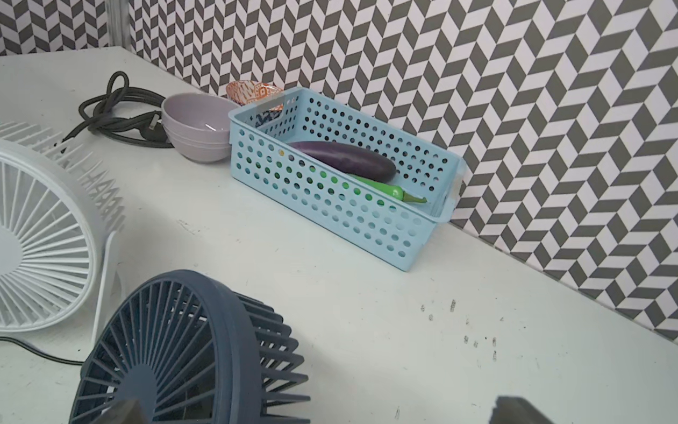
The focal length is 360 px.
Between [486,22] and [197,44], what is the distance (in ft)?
1.67

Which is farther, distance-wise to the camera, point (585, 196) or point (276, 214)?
point (585, 196)

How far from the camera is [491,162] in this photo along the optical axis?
53.5cm

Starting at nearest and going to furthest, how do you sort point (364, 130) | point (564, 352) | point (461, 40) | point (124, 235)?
point (124, 235), point (564, 352), point (461, 40), point (364, 130)

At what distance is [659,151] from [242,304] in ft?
1.66

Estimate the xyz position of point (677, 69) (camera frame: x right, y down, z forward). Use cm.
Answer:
(35.1, -14.2, 43.0)

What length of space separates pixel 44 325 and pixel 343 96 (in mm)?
485

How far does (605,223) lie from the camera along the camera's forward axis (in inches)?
20.00

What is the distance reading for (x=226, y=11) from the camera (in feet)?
2.03

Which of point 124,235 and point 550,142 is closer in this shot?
point 124,235

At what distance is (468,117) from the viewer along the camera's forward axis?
0.53 m

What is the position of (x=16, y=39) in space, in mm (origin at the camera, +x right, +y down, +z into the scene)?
(-611, -305, 596)

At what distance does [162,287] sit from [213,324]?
4.3 centimetres

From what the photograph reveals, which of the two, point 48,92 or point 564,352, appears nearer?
point 564,352

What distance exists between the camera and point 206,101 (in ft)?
1.75

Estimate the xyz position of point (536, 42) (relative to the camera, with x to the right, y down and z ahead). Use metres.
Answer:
(0.232, -0.191, 0.465)

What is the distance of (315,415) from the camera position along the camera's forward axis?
28.7cm

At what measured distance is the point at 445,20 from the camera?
0.49 metres

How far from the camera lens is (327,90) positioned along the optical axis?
59.4 centimetres

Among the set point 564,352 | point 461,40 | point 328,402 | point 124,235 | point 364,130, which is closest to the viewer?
point 328,402

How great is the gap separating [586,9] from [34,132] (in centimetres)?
55.2

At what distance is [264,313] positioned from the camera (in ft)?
0.67

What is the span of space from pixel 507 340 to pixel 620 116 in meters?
0.28
